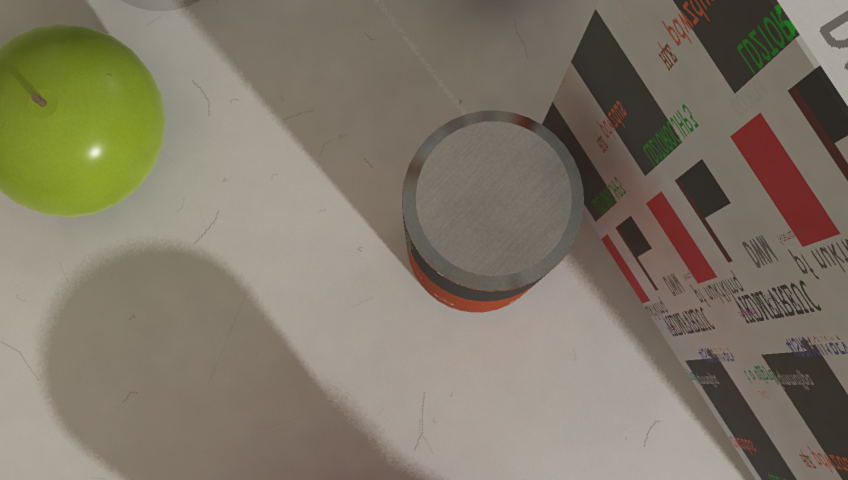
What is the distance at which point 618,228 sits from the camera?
48.3 cm

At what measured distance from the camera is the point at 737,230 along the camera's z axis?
0.34 m

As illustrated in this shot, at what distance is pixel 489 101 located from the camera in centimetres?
53.3

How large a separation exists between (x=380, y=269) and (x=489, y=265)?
0.14m

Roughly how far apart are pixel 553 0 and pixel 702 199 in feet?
0.66

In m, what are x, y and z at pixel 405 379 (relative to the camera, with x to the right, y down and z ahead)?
(-0.007, 0.053, 0.522)

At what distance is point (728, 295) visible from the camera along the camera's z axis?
0.39 m

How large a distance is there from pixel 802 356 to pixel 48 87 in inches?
10.49

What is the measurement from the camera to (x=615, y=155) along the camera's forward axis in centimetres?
42.1

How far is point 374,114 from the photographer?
1.748 feet

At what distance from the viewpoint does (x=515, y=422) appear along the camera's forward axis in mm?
521

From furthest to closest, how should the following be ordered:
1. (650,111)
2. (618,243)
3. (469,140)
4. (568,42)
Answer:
(568,42) → (618,243) → (469,140) → (650,111)

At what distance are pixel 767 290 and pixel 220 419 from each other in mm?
244

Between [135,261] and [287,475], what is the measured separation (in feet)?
0.33

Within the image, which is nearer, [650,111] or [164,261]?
[650,111]

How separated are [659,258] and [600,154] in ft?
0.13

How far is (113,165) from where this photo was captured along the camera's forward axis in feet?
1.57

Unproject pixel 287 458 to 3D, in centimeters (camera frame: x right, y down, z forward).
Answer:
(-5.2, 8.3, 51.9)

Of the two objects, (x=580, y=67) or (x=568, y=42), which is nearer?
(x=580, y=67)

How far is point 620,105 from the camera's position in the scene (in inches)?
14.96

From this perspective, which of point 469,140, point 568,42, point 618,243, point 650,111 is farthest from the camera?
point 568,42

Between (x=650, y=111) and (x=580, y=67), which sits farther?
(x=580, y=67)

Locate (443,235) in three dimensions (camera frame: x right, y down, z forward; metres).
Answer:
(0.006, -0.001, 0.393)
